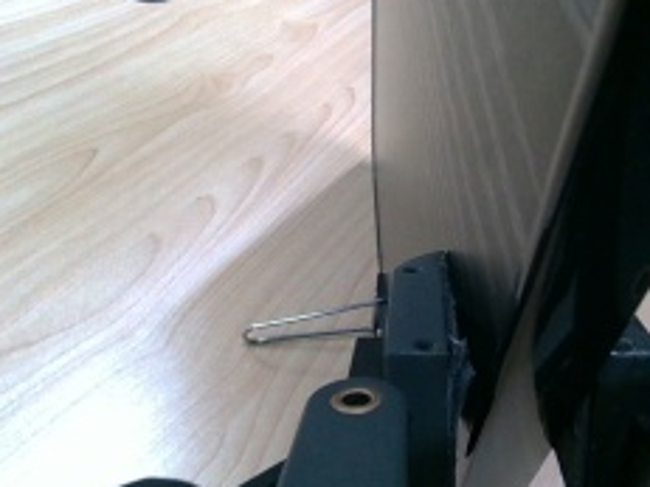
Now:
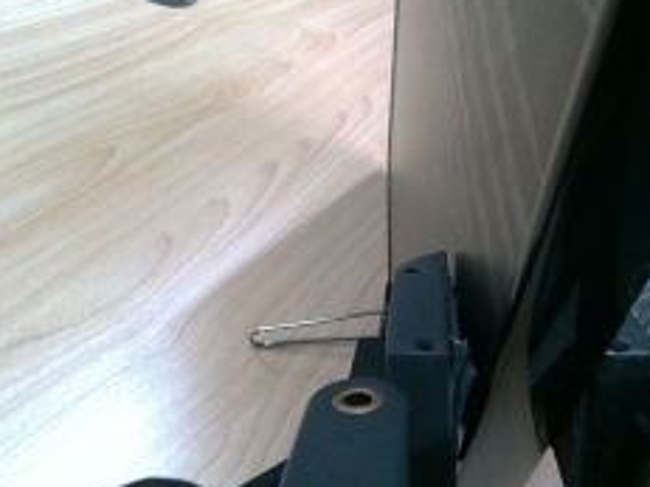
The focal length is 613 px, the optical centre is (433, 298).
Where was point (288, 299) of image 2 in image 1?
[279, 295]
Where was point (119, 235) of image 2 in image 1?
[106, 236]
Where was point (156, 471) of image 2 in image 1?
[154, 472]
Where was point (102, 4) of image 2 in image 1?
[77, 1]
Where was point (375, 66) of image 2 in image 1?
[358, 55]
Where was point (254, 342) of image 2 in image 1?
[247, 339]
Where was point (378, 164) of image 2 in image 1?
[363, 156]
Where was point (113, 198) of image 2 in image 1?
[98, 199]
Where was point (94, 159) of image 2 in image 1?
[76, 160]
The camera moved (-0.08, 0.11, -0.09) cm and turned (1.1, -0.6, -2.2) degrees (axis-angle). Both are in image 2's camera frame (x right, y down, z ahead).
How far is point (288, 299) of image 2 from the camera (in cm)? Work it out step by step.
Match in image 1: (279, 295)
Lens distortion: small
With the camera's turn undone = (279, 295) rotated by (-1.1, 0.6, 2.2) degrees = (286, 301)
Parallax in x = 286 − 288 = -2 px, too small to triangulate
Depth ≈ 33.0 cm
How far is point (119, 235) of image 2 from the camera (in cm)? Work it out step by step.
Match in image 1: (106, 236)
Lens distortion: small
With the camera's turn undone = (106, 236) rotated by (-1.1, 0.6, 2.2) degrees = (117, 236)
Parallax in x = 117 − 119 = -2 px, too small to triangulate
Depth ≈ 30.9 cm
